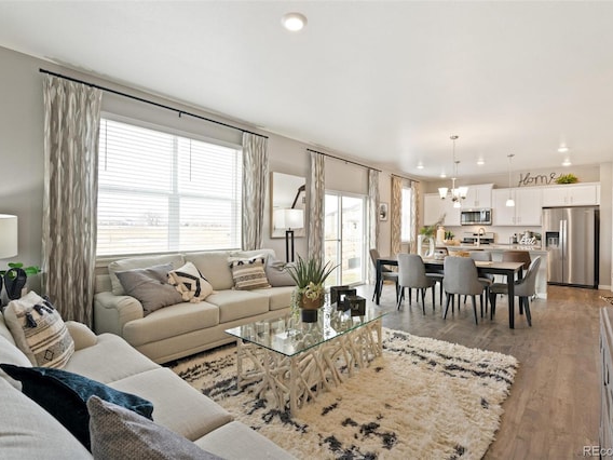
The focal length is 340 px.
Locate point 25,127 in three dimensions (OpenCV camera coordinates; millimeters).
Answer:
(-2434, -883, 2942)

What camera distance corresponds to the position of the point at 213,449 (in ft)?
3.97

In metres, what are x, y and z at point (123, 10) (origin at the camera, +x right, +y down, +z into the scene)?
(-1.22, -1.47, 2.27)

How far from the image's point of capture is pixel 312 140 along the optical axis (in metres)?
5.68

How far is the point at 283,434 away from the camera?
194 centimetres

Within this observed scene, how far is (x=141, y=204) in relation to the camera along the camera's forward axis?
3768 millimetres

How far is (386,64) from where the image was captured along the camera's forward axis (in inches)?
115

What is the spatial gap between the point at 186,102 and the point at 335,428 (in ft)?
12.1

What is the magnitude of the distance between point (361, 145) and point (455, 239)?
4.85 metres

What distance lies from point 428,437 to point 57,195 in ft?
11.3

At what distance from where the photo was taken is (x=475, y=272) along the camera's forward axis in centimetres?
428

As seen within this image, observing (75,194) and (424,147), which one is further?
(424,147)

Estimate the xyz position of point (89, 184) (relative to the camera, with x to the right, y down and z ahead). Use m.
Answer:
(-2.06, -0.43, 3.22)

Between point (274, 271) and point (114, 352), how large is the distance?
90.1 inches

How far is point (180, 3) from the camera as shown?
219cm

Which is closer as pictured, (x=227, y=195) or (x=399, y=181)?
(x=227, y=195)

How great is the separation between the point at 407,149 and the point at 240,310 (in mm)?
4240

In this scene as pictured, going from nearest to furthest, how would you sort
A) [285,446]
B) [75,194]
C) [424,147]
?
[285,446] → [75,194] → [424,147]

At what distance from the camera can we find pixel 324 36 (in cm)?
250

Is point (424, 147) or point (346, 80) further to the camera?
point (424, 147)

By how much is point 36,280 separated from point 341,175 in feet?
16.3

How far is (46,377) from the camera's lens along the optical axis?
0.92 metres

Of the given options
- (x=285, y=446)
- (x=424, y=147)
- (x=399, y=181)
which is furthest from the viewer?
(x=399, y=181)
